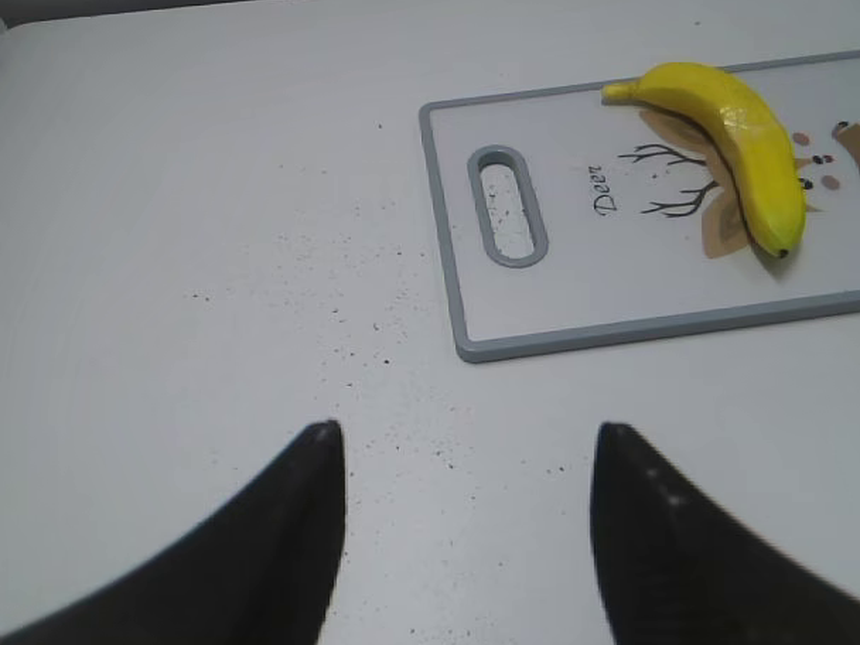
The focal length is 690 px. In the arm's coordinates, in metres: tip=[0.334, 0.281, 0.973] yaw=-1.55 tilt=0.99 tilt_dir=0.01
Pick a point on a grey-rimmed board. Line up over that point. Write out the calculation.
Grey-rimmed board: at (627, 272)
Spot straight below the gripper: below the image
Offset right in the image ≈ 0.101 m
Offset up in the image ≈ 0.211 m
Image right, in the arm's axes = (cos(yaw), sin(yaw)) = (cos(-1.55), sin(-1.55)) = (0.021, -1.000)
Image up, in the arm's axes = (-sin(yaw), cos(yaw)) = (1.000, 0.021)
Move = offset right · image right + offset up · image up = 0.101 · (0.021, -1.000) + 0.211 · (1.000, 0.021) = (0.213, -0.097) m
New position = tip + move = (0.334, 0.281) + (0.213, -0.097) = (0.547, 0.184) m
Distance to move = √(0.213² + (-0.097)²) = 0.234 m
Lined up before the move (within 0.02 m)? 0.234 ≥ 0.02, so no
